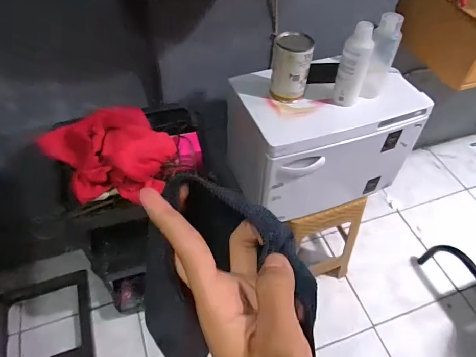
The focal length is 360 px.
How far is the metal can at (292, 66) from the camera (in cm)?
85.9
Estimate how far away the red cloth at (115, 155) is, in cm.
90.3
